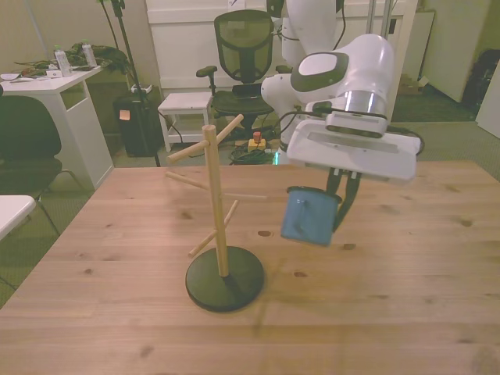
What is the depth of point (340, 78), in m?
0.518
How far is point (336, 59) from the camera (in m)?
0.523
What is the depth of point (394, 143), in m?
0.481
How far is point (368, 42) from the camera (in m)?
0.523
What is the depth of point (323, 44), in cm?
68.3
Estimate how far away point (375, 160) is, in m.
0.477
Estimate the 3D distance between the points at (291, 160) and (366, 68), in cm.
19.3
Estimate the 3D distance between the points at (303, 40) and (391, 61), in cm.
24.8
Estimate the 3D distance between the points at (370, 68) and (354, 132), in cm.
10.9
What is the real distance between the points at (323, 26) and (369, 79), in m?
0.235
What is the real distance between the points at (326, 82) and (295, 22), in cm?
23.7
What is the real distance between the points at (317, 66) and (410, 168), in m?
0.233
